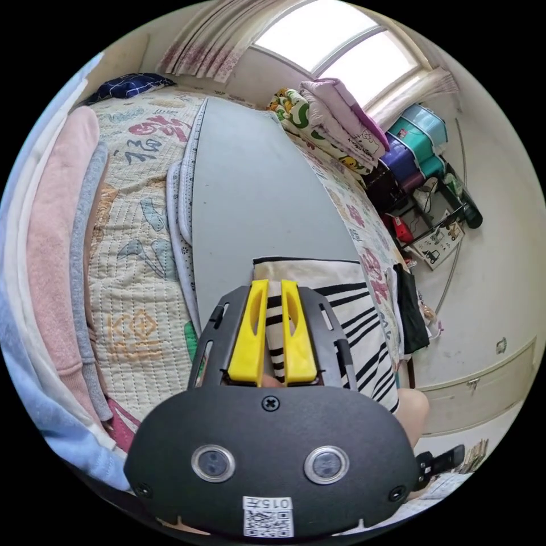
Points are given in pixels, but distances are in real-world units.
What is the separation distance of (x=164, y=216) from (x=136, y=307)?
15.6cm

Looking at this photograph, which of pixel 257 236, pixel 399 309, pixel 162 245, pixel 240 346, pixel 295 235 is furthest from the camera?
pixel 399 309

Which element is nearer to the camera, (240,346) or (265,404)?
(265,404)

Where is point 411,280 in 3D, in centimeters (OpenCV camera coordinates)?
(74.0, 1.0, 67.1)

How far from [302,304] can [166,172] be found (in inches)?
14.97

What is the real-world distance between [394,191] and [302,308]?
2.42 metres

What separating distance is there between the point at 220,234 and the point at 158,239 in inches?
3.94

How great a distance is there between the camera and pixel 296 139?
86.1cm

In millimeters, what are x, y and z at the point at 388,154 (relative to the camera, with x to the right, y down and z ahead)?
(1331, -1436, 1217)

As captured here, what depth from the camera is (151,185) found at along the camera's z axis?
0.23 metres

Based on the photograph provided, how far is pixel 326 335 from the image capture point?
7.7 cm

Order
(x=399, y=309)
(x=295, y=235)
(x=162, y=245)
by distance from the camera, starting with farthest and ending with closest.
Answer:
(x=399, y=309) → (x=295, y=235) → (x=162, y=245)

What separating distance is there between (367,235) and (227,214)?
0.72 metres

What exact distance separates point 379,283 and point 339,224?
0.30m

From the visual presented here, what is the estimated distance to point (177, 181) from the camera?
249mm

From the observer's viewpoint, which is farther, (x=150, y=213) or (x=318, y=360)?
(x=150, y=213)

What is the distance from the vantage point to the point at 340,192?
74.5 cm

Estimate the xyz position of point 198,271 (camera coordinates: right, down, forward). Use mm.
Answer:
(-102, -9, 199)

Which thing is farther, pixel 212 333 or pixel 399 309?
pixel 399 309

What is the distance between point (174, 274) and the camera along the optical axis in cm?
20.3

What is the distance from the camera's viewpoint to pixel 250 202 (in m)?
0.31

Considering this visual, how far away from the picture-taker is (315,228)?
15.98 inches

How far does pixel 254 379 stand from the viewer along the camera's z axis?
2.36 inches
